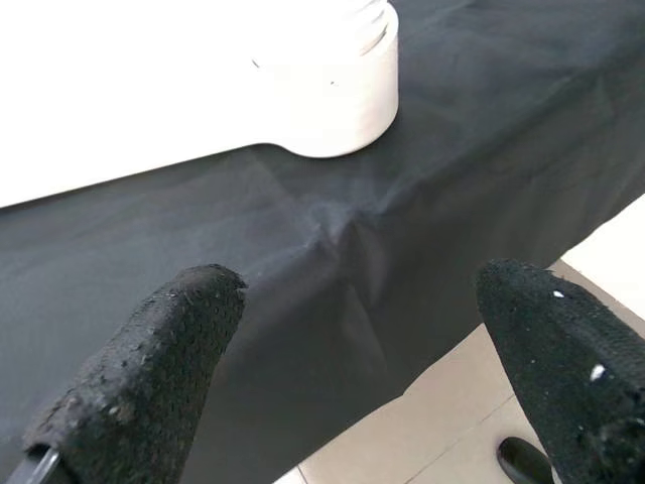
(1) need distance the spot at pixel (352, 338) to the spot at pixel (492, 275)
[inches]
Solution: 5
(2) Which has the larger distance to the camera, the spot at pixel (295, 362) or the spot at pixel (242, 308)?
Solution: spot at pixel (295, 362)
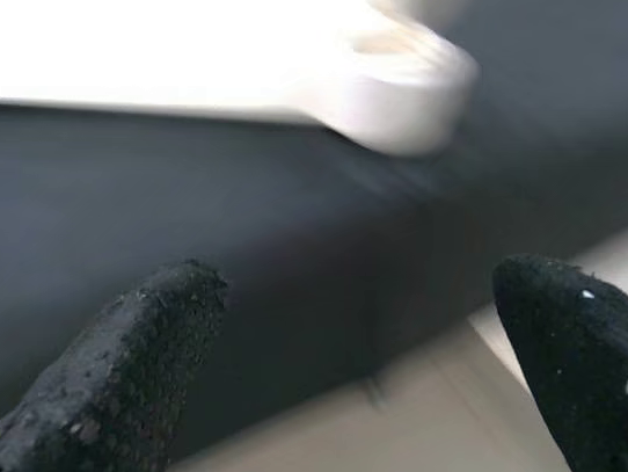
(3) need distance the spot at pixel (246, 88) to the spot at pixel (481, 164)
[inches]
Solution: 5
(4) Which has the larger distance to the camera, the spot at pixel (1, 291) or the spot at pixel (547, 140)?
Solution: spot at pixel (547, 140)
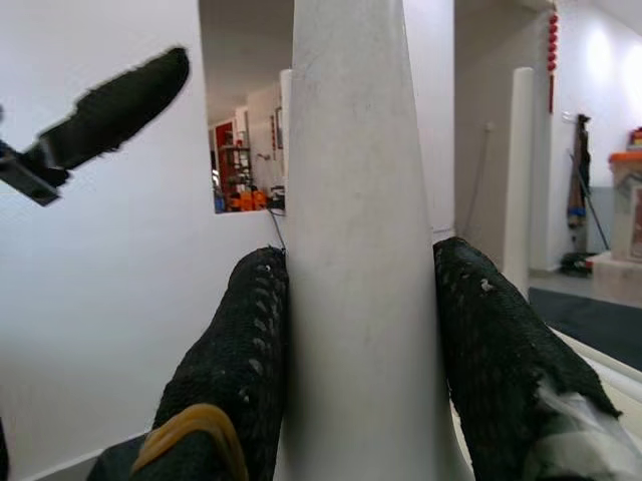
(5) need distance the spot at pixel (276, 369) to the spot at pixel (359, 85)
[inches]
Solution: 2
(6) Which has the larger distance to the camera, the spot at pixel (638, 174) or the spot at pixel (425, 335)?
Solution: spot at pixel (638, 174)
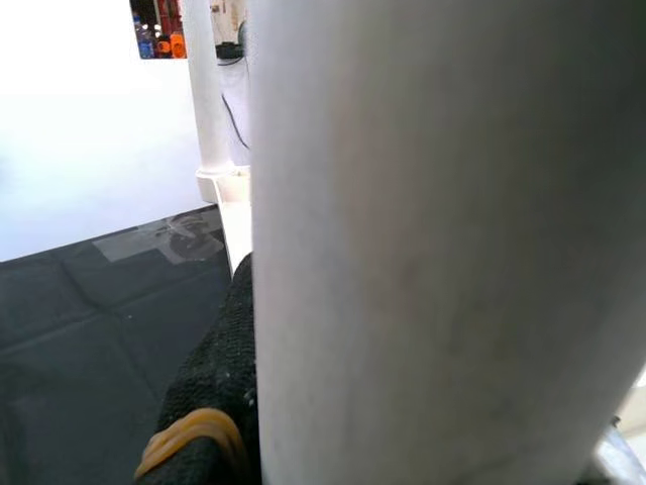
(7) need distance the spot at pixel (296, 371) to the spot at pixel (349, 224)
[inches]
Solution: 1
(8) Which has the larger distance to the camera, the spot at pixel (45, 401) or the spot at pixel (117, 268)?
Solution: spot at pixel (117, 268)
